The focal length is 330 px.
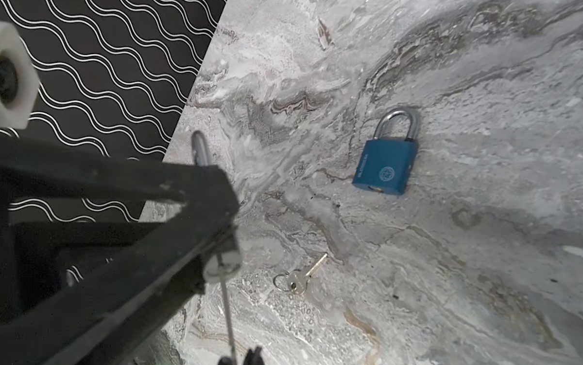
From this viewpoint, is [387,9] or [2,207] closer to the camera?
[2,207]

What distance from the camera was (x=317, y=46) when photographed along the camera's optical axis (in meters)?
0.367

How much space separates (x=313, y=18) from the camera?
393 mm

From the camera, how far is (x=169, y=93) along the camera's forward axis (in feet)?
1.985

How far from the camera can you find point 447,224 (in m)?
0.219

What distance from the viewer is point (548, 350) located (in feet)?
0.563

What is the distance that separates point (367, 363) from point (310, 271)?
73 millimetres

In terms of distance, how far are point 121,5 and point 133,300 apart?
61.2 centimetres

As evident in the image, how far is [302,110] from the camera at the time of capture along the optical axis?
345 mm

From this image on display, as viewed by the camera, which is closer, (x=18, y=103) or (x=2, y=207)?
(x=2, y=207)

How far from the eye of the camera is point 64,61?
1.553 feet

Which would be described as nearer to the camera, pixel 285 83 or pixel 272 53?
pixel 285 83

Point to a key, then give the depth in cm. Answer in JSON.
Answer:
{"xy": [298, 281], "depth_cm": 27.0}

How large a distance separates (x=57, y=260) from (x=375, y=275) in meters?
0.193

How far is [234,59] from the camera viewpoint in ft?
1.610

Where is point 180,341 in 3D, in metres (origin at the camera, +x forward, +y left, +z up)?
(0.338, 0.122, -0.162)

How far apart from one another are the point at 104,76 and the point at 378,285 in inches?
20.82

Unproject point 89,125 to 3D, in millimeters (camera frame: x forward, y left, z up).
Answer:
(507, 343, 90)
